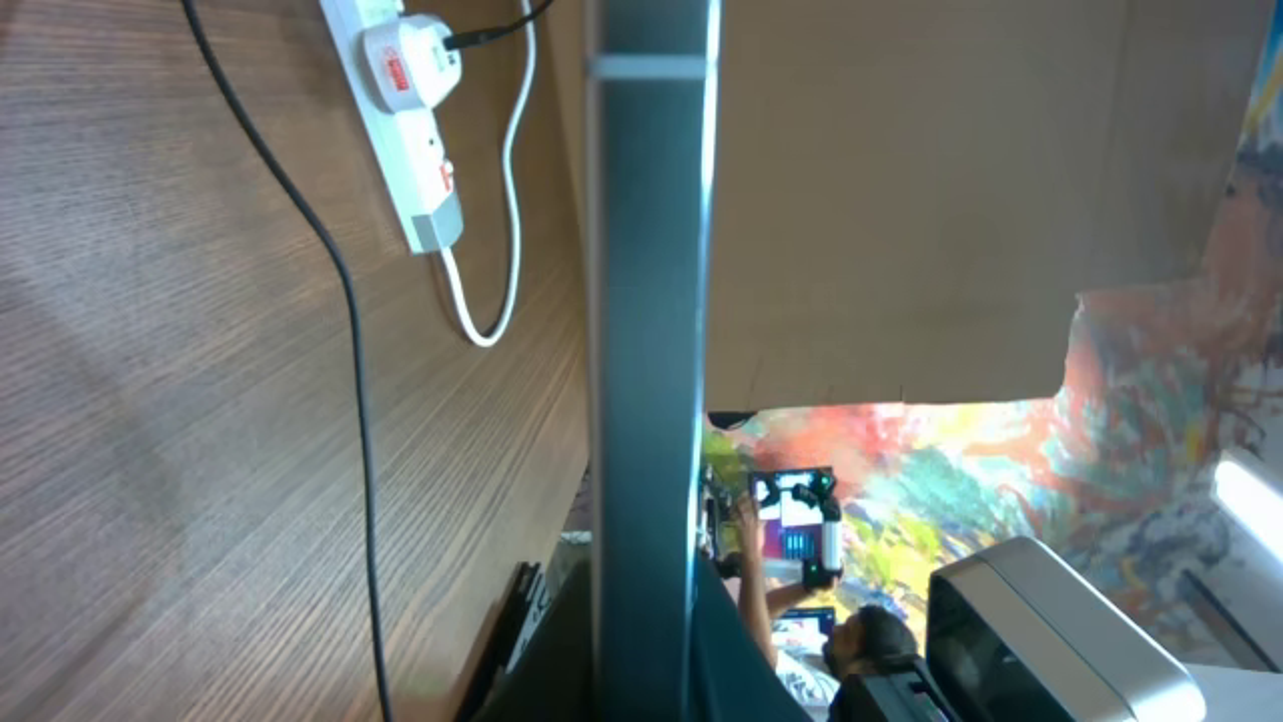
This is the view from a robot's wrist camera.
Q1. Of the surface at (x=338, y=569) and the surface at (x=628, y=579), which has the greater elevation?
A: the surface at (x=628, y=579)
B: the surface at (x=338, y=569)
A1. A

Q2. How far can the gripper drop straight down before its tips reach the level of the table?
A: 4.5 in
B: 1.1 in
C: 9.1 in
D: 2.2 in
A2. C

